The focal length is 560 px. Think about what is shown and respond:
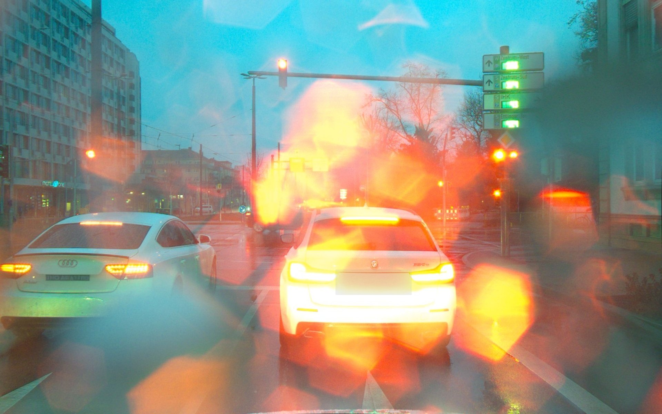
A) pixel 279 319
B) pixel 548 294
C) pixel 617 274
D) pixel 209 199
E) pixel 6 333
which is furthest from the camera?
pixel 209 199

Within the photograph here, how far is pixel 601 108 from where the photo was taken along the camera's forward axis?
1921 centimetres

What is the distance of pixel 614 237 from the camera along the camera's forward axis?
18.5 metres

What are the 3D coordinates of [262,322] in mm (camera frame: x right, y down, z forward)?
(-687, 1056, 5186)

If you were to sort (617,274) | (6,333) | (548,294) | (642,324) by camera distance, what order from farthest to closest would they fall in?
(617,274), (548,294), (642,324), (6,333)

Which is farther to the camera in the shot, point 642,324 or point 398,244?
point 642,324

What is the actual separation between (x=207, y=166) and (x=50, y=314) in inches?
1746

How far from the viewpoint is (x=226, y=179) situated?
45.0 m

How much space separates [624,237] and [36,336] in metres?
17.5

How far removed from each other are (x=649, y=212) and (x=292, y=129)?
5570 centimetres

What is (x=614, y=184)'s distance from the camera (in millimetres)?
18606

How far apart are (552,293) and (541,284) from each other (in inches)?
20.5

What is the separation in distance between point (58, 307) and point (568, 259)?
14.6 m

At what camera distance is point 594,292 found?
9.34 meters

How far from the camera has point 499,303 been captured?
5122 millimetres

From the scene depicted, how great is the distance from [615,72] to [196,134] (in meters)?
37.1

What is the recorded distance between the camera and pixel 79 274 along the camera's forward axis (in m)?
5.60

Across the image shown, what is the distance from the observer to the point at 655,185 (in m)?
16.1

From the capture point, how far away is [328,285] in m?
5.16

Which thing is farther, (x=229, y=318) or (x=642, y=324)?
(x=642, y=324)

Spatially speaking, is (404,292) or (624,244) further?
(624,244)

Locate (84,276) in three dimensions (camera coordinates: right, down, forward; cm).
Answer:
(-254, 70, 560)

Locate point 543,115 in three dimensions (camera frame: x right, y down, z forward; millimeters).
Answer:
(6236, -2515, 16750)
